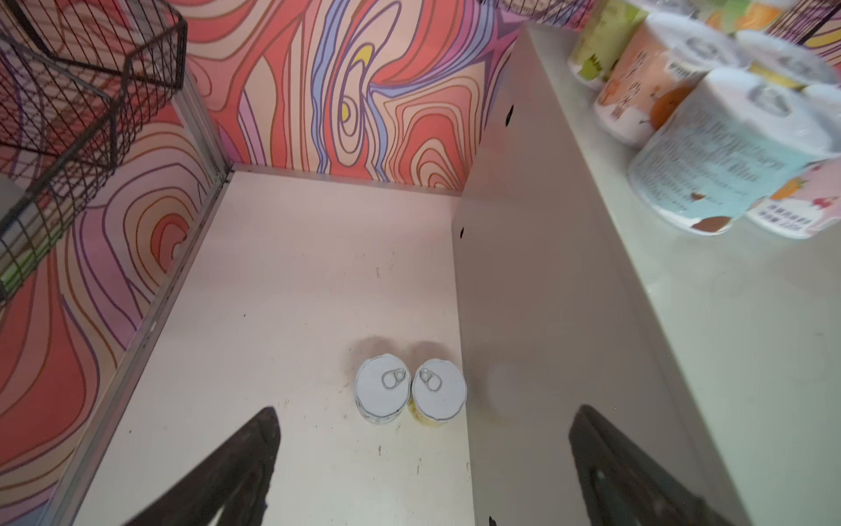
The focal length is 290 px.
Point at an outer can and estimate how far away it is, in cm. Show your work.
Position in the image: (439, 388)
Endpoints: (411, 389), (465, 397)
Size in pixels = √((465 − 411)² + (397 − 389)²) = 55 px
Actual size ≈ 7.3 cm
Distance from the camera = focal length × actual size ÷ size in pixels = 290 × 7.3 ÷ 55 = 38.5 cm
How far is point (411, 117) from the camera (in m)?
0.582
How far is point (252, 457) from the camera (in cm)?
8.4
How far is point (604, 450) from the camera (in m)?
0.075
